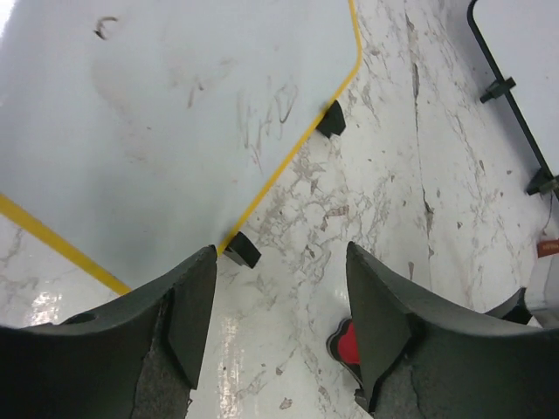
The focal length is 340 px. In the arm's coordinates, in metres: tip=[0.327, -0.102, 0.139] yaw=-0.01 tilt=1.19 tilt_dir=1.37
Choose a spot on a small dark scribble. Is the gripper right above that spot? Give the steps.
Small dark scribble: at (100, 26)
Where the gripper would land: (210, 275)
Gap right in the picture: about -0.084 m
Gap up in the picture: about 0.103 m
Picture right, in the arm's axes = (cos(yaw), sin(yaw)) = (cos(-0.01), sin(-0.01)) = (1.000, -0.010)
Picture up, in the arm's axes = (-sin(yaw), cos(yaw)) = (0.010, 1.000)
Move = gap right * picture right + gap up * picture up = -0.084 * (1.000, -0.010) + 0.103 * (0.010, 1.000) = (-0.083, 0.104) m
New position = tip + move = (0.327, -0.102) + (-0.083, 0.104) = (0.244, 0.002) m
Length of the move = sqrt((-0.083)^2 + 0.104^2) = 0.133 m
Lined up (within 0.02 m)? 0.133 >= 0.02, so no
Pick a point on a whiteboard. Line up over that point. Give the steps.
Whiteboard: at (150, 126)
Where the gripper would land: (210, 275)
Gap right in the picture: about -0.057 m
Gap up in the picture: about 0.072 m
Picture right, in the arm's axes = (cos(yaw), sin(yaw)) = (cos(-0.01), sin(-0.01)) = (1.000, -0.010)
Picture up, in the arm's axes = (-sin(yaw), cos(yaw)) = (0.010, 1.000)
Move = gap right * picture right + gap up * picture up = -0.057 * (1.000, -0.010) + 0.072 * (0.010, 1.000) = (-0.056, 0.073) m
New position = tip + move = (0.327, -0.102) + (-0.056, 0.073) = (0.271, -0.029) m
Length of the move = sqrt((-0.056)^2 + 0.073^2) = 0.092 m
Lined up to begin with (within 0.02 m)? 0.092 >= 0.02, so no
